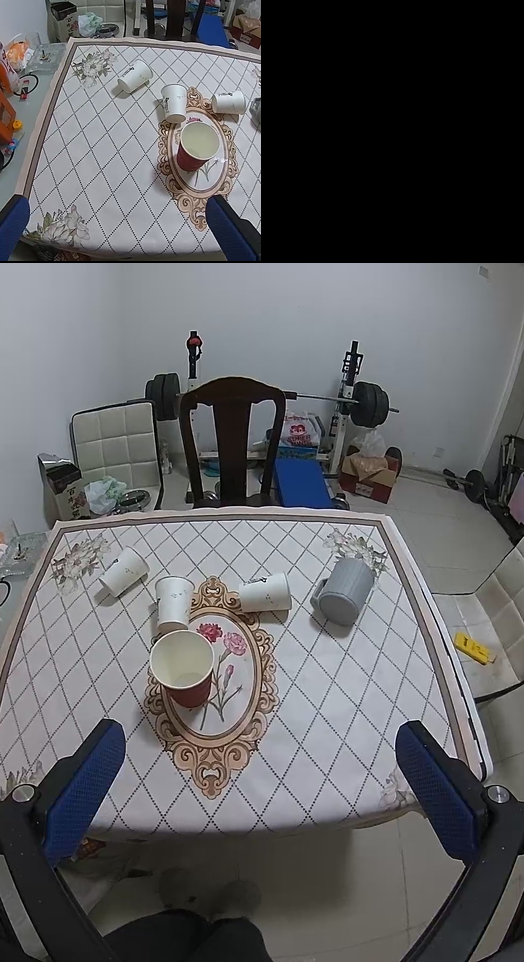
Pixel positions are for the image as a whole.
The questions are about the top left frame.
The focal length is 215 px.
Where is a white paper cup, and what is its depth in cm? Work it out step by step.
Pixel: (173, 108)
Edge pixels: (173, 84), (175, 123)
Apparent size = √((175 - 173)² + (123 - 84)²) = 39 px
Real size ≈ 10.4 cm
Distance = focal length × real size / apparent size = 215 × 10.4 / 39 = 57.3 cm
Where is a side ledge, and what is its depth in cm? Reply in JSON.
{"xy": [33, 115], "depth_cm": 61.1}
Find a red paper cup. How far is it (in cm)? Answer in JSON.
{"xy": [197, 149], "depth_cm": 40.6}
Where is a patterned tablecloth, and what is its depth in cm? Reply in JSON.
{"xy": [101, 148], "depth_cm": 53.9}
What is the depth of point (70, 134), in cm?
56.5
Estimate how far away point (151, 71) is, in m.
0.596
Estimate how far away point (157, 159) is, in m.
0.514
